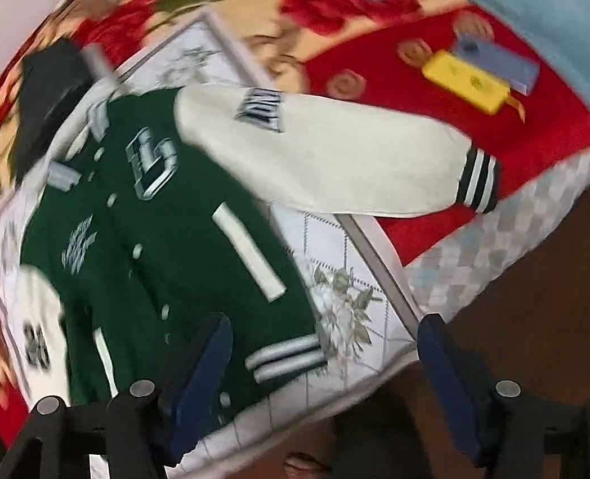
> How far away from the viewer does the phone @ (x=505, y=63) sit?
Somewhere near 46.7 cm.
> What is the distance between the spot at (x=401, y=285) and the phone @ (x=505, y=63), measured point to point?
It's about 42.9 cm.
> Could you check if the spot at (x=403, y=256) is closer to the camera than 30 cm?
no
